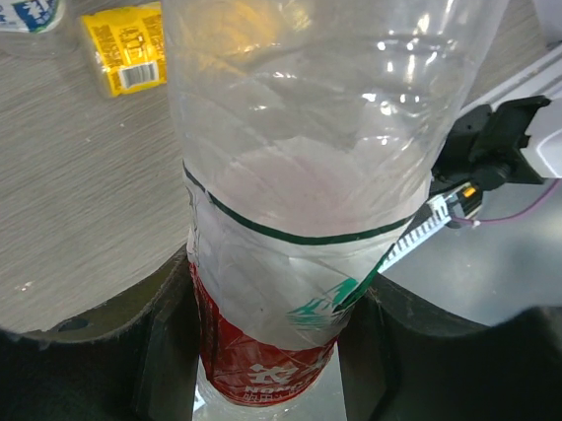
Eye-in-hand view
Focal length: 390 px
Operator: Tell me if the surface at (385,379) is farther away than the surface at (41,57).
Robot: no
Operator: Tell me if the surface at (525,41) is farther away than the surface at (487,183).
Robot: yes
Operator: Tell me if the surface at (492,105) is farther away than the surface at (237,90).
Robot: yes
Operator: What depth would a depth sensor at the camera report for the surface at (470,148)? Report lengths in m. Use a full sentence.
Robot: The surface at (470,148) has a depth from the camera of 0.440 meters.
Operator: Calculate the distance from the surface at (487,183) to the surface at (492,105). Report lengths in m. Use a full sentence.
Robot: The vector from the surface at (487,183) to the surface at (492,105) has a length of 0.195 meters.
